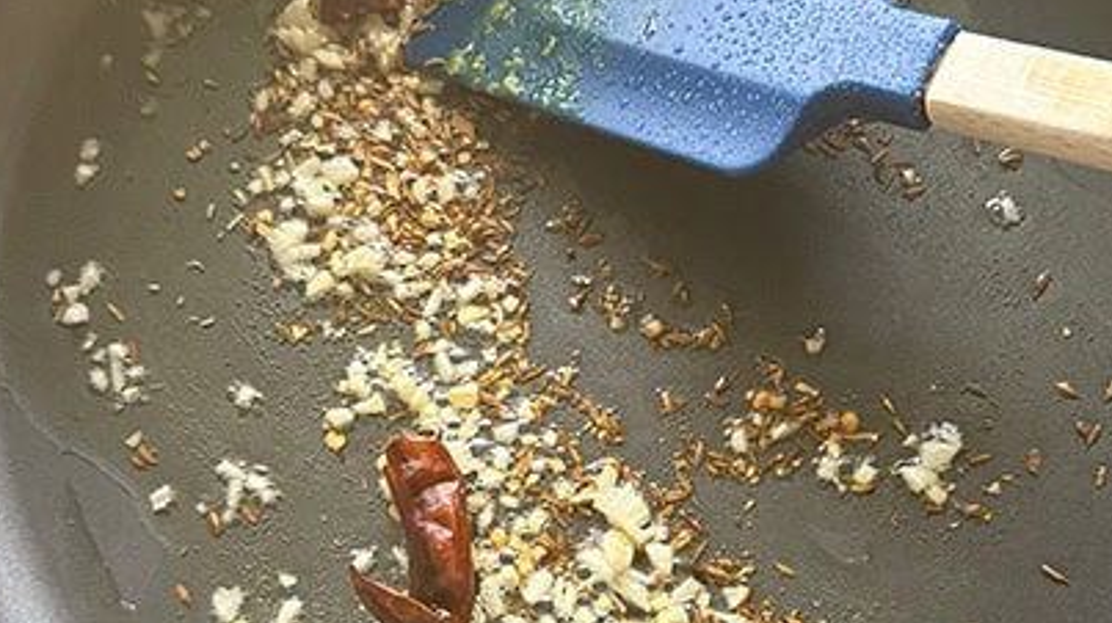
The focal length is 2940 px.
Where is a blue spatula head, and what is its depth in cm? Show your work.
Pixel: (688, 17)
Endpoints: (434, 12), (947, 39)
Size in the image = sqrt((947 - 434)^2 + (39 - 12)^2) = 514 px
True size ≈ 9.4 cm
Distance = focal length * true size / size in the image = 2940 * 9.4 / 514 = 53.8 cm
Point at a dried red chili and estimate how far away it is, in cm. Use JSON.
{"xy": [426, 547], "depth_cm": 53.8}
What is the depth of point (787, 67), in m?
0.523
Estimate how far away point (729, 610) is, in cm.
54.1
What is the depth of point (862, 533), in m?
0.541
